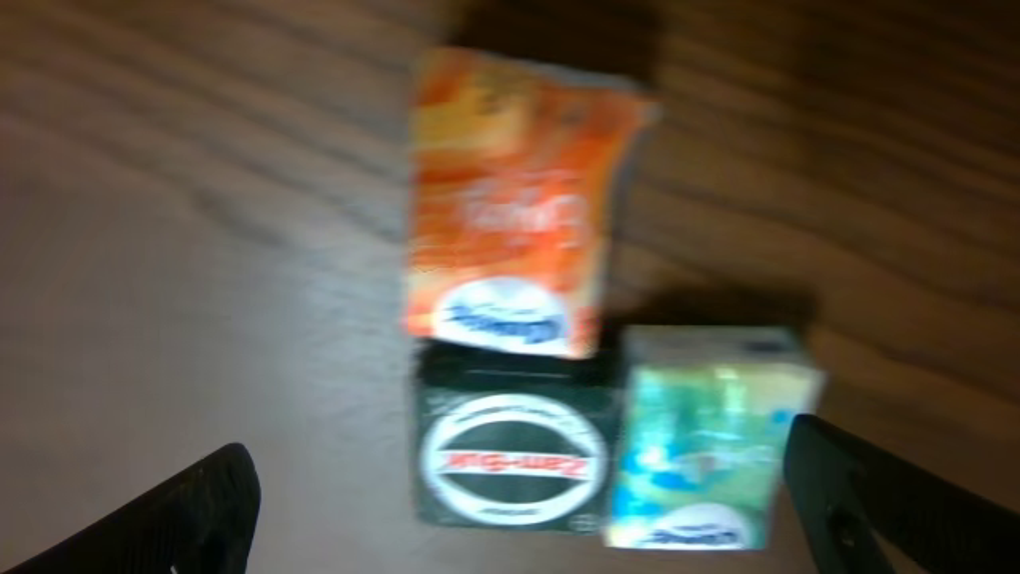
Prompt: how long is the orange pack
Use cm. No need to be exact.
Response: around 7 cm

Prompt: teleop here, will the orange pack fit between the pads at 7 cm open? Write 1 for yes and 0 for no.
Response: 1

